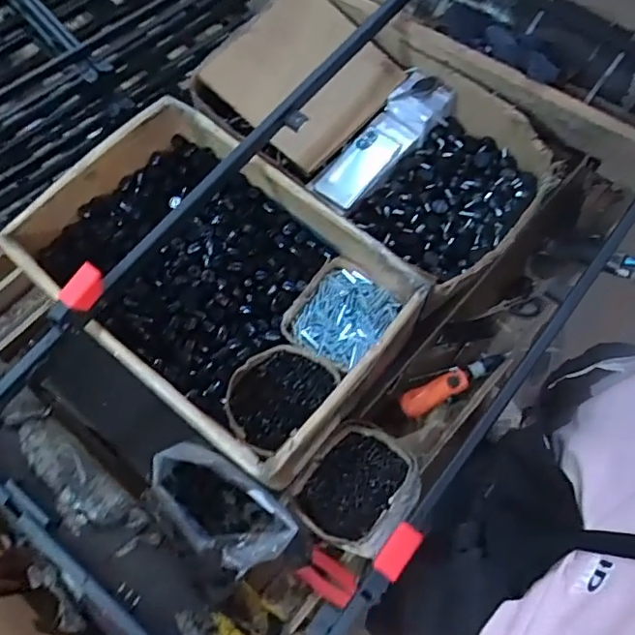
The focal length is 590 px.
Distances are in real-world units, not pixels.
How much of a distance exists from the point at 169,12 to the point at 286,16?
0.95m

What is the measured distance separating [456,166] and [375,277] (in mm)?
261

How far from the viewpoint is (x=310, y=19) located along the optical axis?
106.2 centimetres

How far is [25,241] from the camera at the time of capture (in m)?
0.87

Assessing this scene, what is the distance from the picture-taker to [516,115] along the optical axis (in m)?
0.90

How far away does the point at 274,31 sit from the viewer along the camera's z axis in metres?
1.05

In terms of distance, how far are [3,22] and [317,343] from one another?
5.558 ft

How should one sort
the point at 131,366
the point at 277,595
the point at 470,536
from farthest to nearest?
1. the point at 277,595
2. the point at 131,366
3. the point at 470,536

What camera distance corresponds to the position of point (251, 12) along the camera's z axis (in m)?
1.77

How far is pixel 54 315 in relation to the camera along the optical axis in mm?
709

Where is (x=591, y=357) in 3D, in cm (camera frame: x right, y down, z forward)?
(20.1, 2.9, 43.1)

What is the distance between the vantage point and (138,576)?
0.67 m

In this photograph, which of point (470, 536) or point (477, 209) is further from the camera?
point (477, 209)

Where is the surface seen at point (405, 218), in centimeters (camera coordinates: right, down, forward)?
(14.4, -16.4, 97.0)

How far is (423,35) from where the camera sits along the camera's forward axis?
96.3cm

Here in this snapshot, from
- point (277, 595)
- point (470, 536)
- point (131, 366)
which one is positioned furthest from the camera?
point (277, 595)

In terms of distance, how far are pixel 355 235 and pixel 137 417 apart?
454mm

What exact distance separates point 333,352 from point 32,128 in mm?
1490

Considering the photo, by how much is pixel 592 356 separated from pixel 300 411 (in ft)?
1.60

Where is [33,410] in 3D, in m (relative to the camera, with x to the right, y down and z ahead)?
(-0.363, 0.119, 0.751)

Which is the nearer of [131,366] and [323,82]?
[131,366]

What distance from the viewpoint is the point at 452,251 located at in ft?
3.15

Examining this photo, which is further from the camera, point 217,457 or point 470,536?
point 217,457
